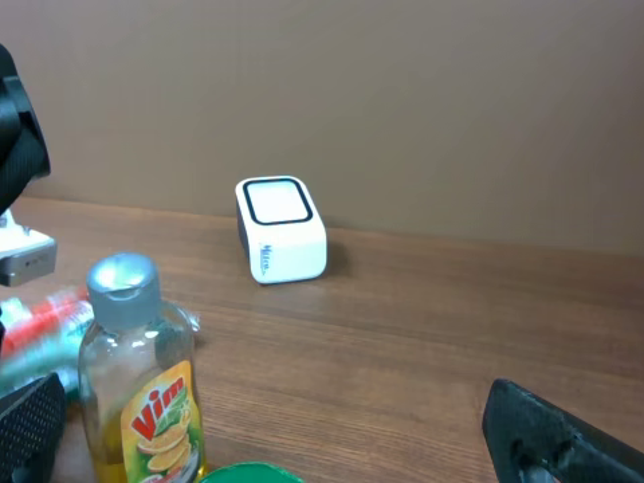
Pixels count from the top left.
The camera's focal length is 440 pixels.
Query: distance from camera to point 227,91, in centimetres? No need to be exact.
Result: The camera is 58 centimetres from point 227,91.
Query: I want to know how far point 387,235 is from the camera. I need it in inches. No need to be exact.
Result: The camera is 25 inches from point 387,235.
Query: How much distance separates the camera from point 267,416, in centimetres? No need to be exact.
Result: Around 32 centimetres.
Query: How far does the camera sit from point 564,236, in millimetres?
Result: 606 millimetres from the camera.
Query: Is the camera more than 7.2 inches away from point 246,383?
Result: Yes
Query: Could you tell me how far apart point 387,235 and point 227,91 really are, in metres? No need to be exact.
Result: 0.30 metres
